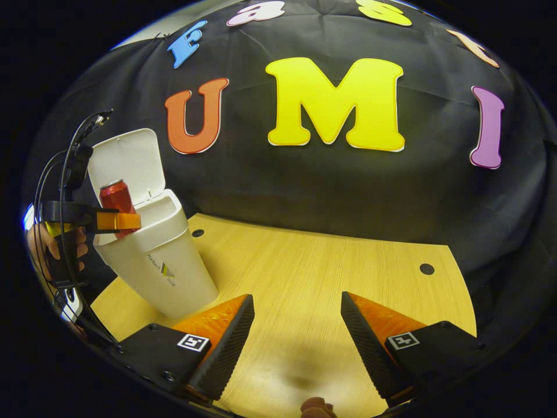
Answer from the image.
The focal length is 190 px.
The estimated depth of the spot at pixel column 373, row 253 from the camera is 501 millimetres.
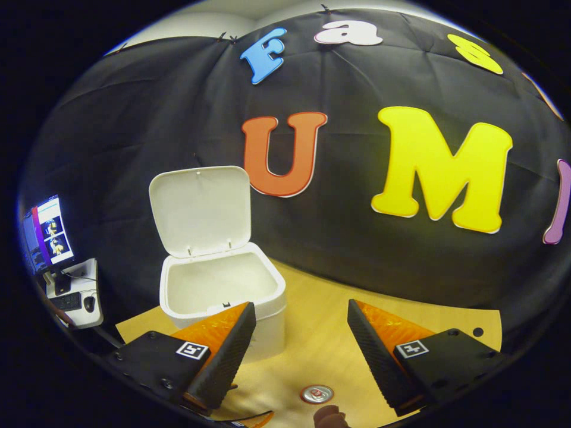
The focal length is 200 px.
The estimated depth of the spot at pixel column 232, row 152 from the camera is 693 millimetres.
